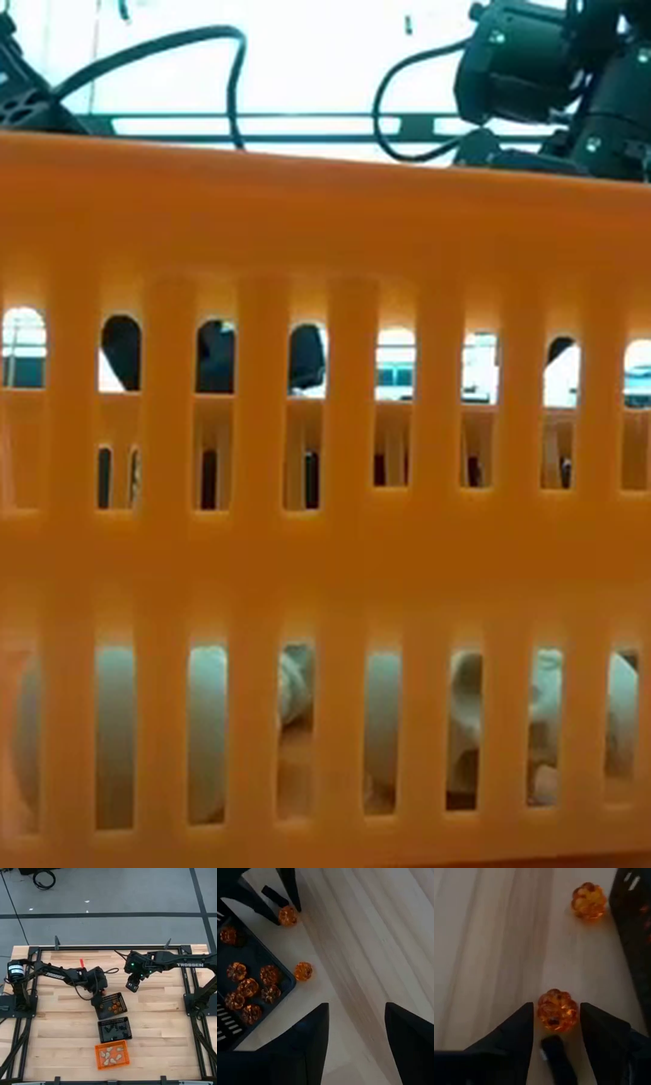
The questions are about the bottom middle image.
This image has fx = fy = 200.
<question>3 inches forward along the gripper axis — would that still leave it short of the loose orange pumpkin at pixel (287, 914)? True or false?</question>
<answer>true</answer>
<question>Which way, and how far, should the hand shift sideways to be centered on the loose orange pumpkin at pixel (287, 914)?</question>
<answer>left by 7.2 centimeters</answer>
